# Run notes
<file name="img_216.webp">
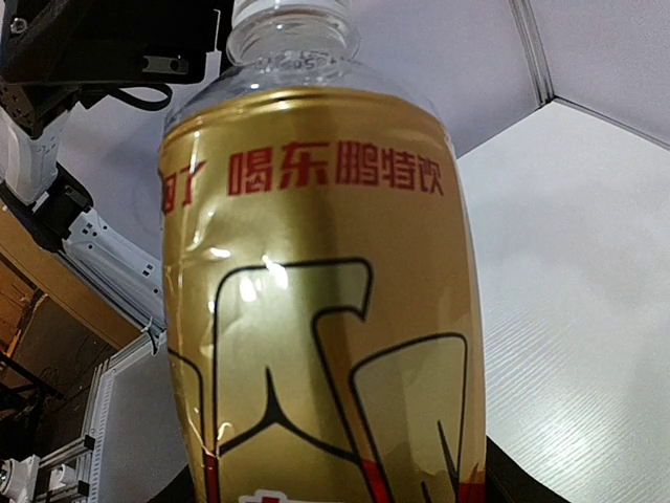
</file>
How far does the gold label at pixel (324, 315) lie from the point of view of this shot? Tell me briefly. That's 5.3 centimeters.
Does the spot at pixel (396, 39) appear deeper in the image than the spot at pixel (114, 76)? Yes.
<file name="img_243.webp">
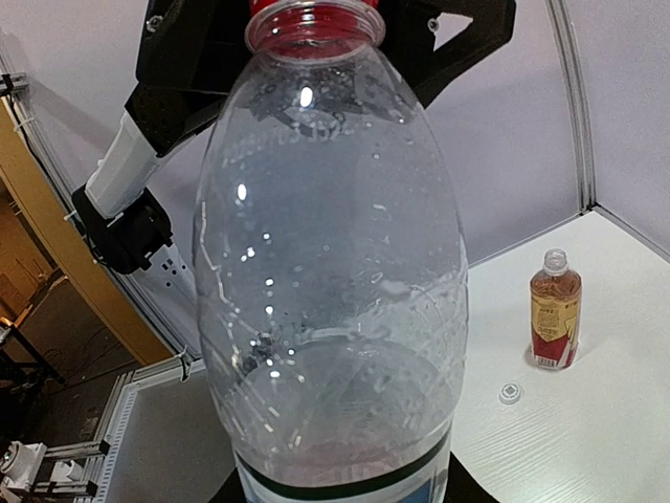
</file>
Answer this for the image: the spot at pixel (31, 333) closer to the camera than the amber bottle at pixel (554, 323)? No.
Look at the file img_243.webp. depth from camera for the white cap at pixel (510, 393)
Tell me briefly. Approximately 43.9 centimeters.
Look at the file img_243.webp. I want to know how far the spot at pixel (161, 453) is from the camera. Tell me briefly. It's roughly 60.1 centimeters from the lens.
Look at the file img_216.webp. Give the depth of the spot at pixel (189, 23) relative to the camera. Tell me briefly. I'd say 16.7 centimeters.
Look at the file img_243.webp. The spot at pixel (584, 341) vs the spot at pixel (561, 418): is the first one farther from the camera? Yes.
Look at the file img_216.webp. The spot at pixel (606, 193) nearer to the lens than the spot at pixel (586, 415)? No.
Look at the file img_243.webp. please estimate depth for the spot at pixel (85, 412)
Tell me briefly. Estimated at 217.0 centimeters.
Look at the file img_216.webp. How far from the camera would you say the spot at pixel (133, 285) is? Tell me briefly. Maybe 43.9 centimeters.
